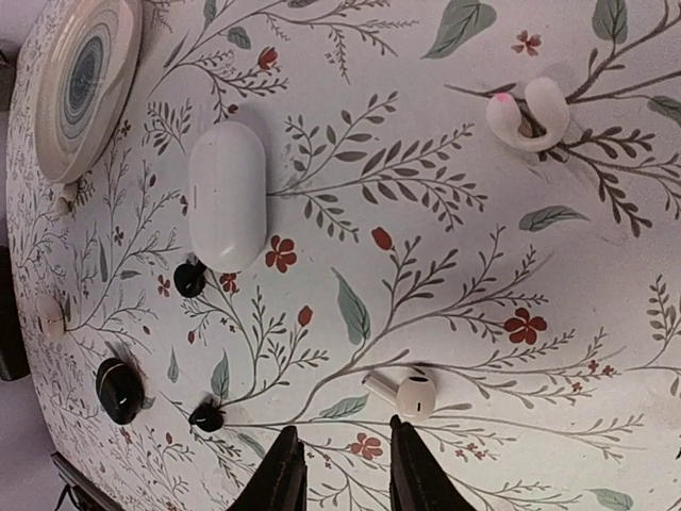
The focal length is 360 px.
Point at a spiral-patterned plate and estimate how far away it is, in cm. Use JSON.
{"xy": [88, 69], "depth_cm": 22.2}
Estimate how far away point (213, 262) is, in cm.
15.0
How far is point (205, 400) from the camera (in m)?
0.20
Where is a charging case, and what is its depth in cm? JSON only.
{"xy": [228, 178], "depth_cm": 14.0}
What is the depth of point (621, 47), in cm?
8.8
